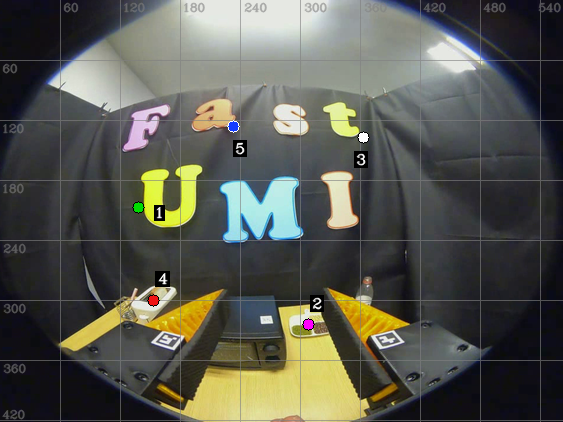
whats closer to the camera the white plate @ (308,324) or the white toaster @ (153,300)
The white toaster.

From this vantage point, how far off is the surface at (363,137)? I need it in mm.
950mm.

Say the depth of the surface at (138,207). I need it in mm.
744mm.

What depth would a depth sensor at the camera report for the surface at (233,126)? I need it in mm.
862mm.

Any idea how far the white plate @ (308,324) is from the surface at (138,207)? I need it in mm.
968mm.

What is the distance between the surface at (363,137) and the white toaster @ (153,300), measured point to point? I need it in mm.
1326mm.

